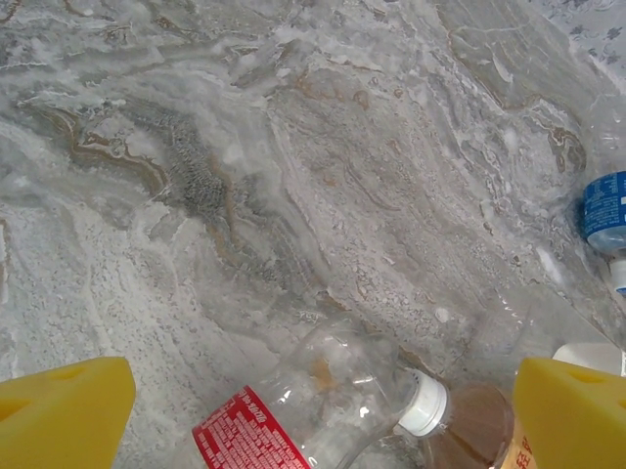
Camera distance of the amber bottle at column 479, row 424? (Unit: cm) ~19.9 cm
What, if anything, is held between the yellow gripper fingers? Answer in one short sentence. The gripper isn't holding anything.
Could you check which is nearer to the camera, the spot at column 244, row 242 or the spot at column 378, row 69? the spot at column 244, row 242
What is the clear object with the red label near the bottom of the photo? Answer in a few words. A plastic bottle
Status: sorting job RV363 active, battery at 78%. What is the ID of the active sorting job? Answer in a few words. RV363
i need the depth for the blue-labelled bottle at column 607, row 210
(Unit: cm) ~29.5 cm
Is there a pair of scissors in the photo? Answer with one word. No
